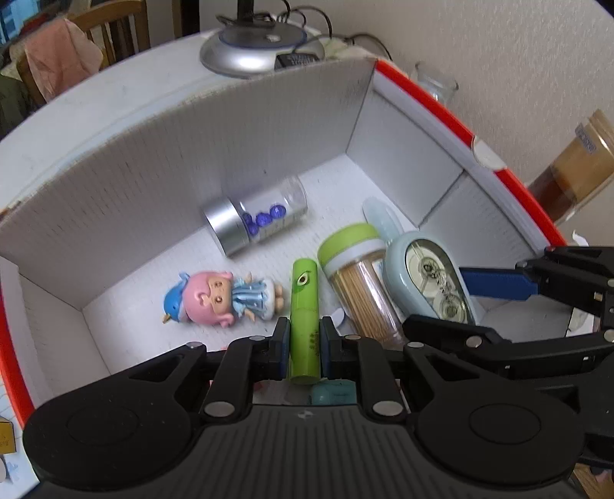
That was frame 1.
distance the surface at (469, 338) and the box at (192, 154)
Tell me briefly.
0.168 metres

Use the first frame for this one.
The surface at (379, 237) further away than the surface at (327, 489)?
Yes.

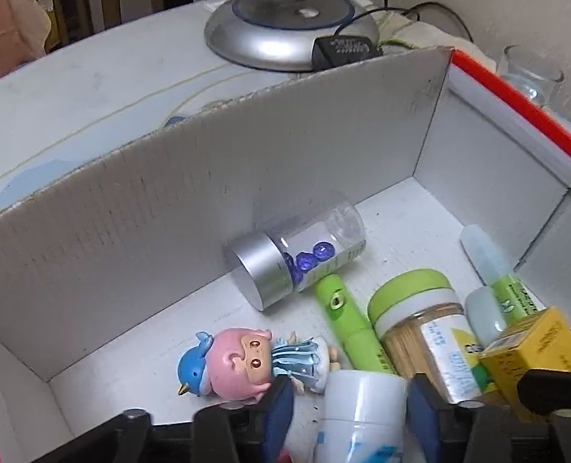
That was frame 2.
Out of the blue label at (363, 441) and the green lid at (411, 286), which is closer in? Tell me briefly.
The blue label, it seems.

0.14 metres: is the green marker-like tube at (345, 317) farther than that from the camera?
Yes.

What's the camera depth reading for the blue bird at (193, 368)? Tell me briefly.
That's 0.190 metres.

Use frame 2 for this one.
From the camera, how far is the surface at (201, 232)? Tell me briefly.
Roughly 0.215 metres from the viewpoint.

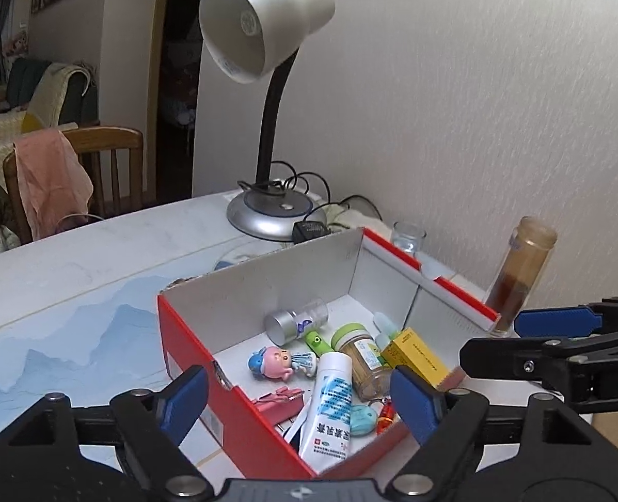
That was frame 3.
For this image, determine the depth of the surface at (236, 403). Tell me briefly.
Roughly 0.252 metres.

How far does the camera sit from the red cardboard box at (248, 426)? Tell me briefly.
Maybe 0.248 metres.

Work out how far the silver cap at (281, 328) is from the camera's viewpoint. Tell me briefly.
0.414 metres.

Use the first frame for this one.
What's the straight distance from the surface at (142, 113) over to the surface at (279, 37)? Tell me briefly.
It's about 0.209 metres.

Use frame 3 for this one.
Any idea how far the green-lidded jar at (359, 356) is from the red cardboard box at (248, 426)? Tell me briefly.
I'd say 0.172 metres.

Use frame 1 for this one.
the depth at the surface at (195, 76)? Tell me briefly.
It's about 0.299 metres away.

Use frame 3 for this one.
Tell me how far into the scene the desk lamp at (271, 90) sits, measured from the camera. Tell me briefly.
0.609 metres or so.

